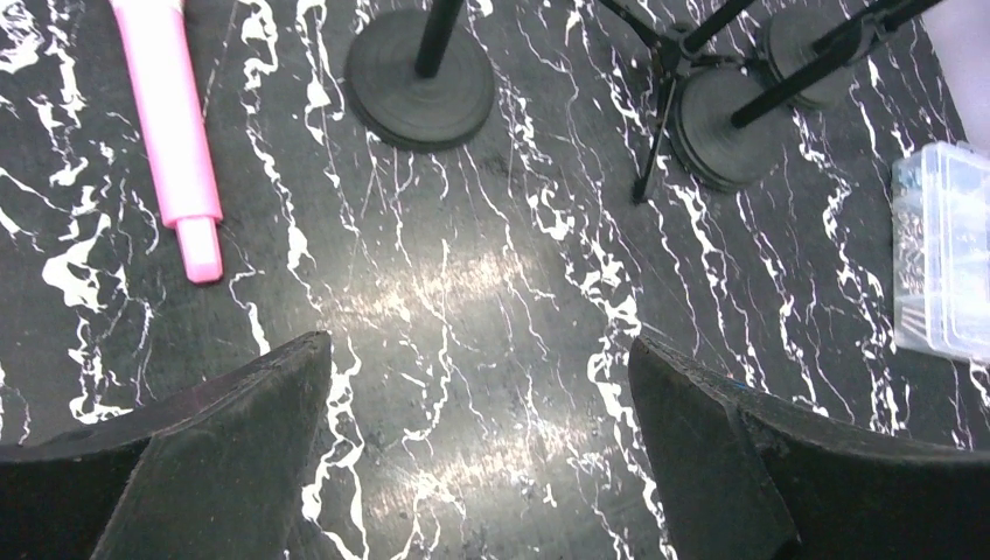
Q: After spinning the image half a turn, is the pink microphone on the left-hand side?
1: no
2: yes
A: 1
Q: When the pink microphone is dragged toward the photo's centre, which side of it trails, left or right?
1: left
2: right
A: 1
